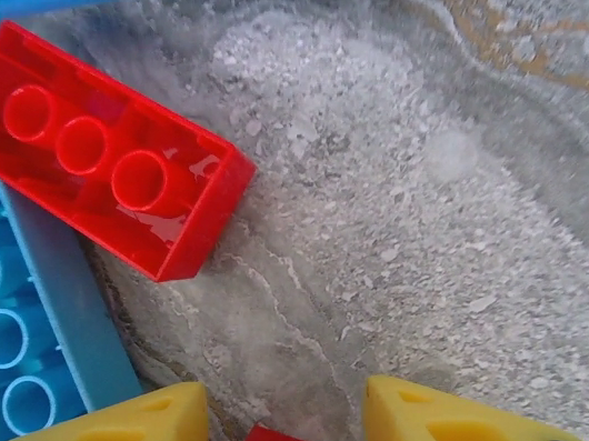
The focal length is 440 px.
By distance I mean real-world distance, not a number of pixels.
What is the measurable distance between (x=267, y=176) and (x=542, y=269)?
0.07 m

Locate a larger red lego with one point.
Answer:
(90,152)

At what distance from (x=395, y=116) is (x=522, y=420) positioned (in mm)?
68

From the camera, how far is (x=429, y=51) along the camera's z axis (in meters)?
0.10

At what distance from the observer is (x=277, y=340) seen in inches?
4.10

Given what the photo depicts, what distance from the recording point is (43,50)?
9.5 cm

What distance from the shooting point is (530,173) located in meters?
0.10

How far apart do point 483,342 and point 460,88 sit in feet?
0.19

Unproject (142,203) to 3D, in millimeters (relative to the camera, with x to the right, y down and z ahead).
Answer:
(-32, -4, 91)

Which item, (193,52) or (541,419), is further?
(193,52)

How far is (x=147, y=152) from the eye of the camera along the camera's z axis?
0.09 meters

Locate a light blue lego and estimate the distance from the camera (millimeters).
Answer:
[23, 324], 90 millimeters

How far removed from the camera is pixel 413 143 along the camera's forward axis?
0.10 m

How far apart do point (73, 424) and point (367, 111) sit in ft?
0.29

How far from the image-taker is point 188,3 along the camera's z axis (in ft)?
0.38

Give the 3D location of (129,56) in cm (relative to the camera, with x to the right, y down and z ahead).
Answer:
(-4.5, -4.5, 11.7)

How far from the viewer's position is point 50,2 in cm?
9.7

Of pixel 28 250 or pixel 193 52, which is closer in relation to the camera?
pixel 28 250
